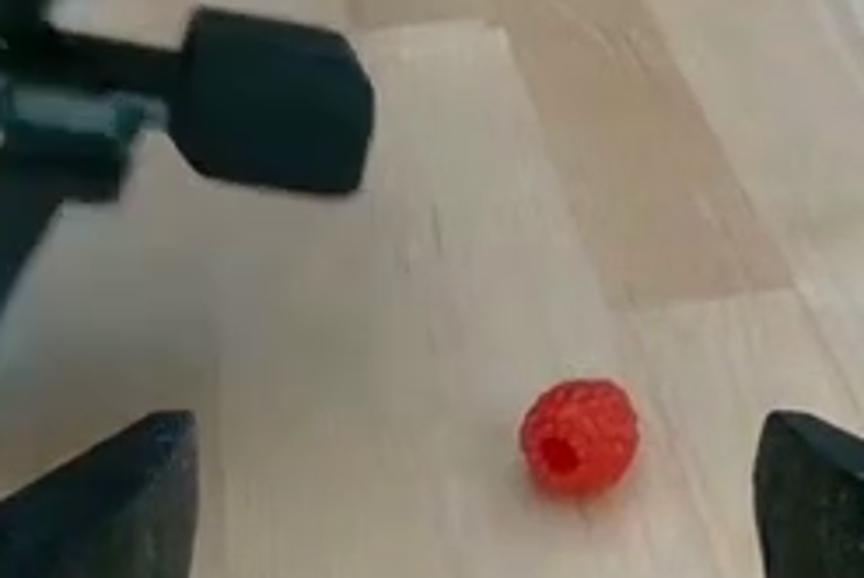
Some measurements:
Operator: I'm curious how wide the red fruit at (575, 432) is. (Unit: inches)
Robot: Close to 0.9 in.
